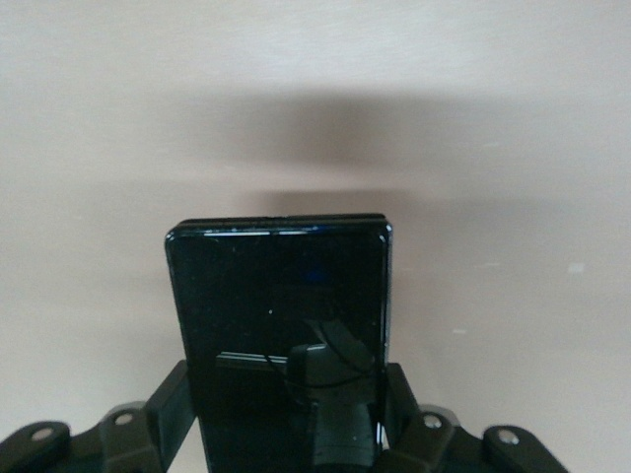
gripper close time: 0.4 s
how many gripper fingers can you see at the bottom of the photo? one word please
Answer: two
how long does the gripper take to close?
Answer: the gripper takes 0.4 s to close.
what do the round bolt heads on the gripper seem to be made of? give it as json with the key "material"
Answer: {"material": "metal"}
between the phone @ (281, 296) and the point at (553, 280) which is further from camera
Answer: the point at (553, 280)
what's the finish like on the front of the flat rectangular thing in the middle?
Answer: glossy with reflections
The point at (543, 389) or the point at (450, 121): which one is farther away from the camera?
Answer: the point at (543, 389)
